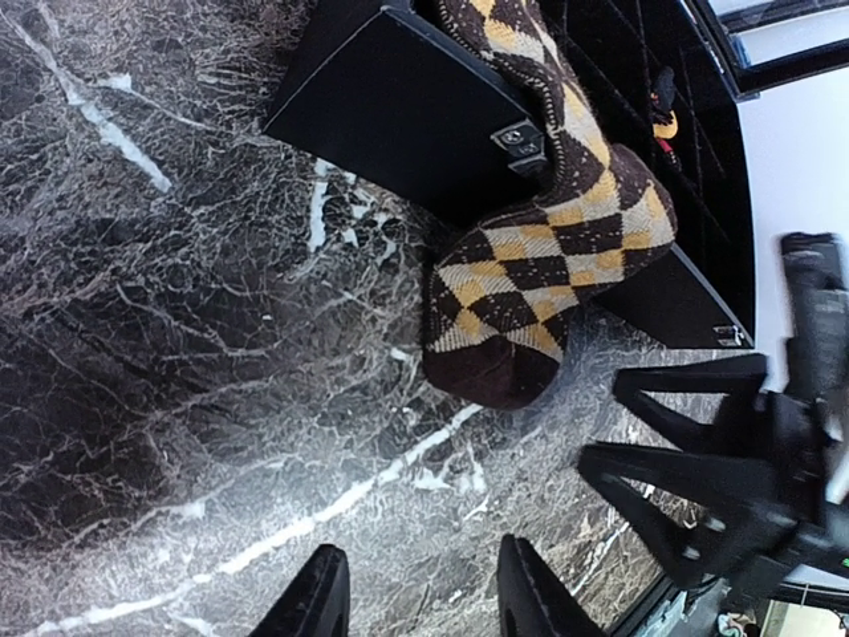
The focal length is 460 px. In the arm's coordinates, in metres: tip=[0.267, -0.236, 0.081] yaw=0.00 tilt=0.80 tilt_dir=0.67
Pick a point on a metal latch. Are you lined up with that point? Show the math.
Metal latch: at (523, 140)
Spot straight below the gripper: (294, 484)
Gap right in the image: about 0.039 m
Gap up in the image: about 0.105 m
Image right, in the arm's axes = (cos(yaw), sin(yaw)) = (cos(0.00), sin(0.00)) = (1.000, 0.000)
Image up, in the arm's axes = (-sin(yaw), cos(yaw)) = (0.000, 1.000)
Move = gap right * image right + gap up * image up = 0.039 * (1.000, 0.000) + 0.105 * (0.000, 1.000) = (0.039, 0.105) m
New position = tip + move = (0.267, -0.236) + (0.039, 0.105) = (0.306, -0.131) m
Distance to move = sqrt(0.039^2 + 0.105^2) = 0.112 m
Lined up (within 0.02 m)? 0.112 >= 0.02, so no
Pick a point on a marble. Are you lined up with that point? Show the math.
Marble: at (219, 408)
Spot straight below the gripper: (294, 484)
Gap right in the image: about -0.025 m
Gap up in the image: about 0.029 m
Image right, in the arm's axes = (cos(yaw), sin(yaw)) = (cos(0.00), sin(0.00)) = (1.000, 0.000)
Image up, in the arm's axes = (-sin(yaw), cos(yaw)) = (0.000, 1.000)
Move = gap right * image right + gap up * image up = -0.025 * (1.000, 0.000) + 0.029 * (0.000, 1.000) = (-0.025, 0.029) m
New position = tip + move = (0.267, -0.236) + (-0.025, 0.029) = (0.242, -0.207) m
Distance to move = sqrt((-0.025)^2 + 0.029^2) = 0.038 m
Lined up (within 0.02 m)? 0.038 >= 0.02, so no
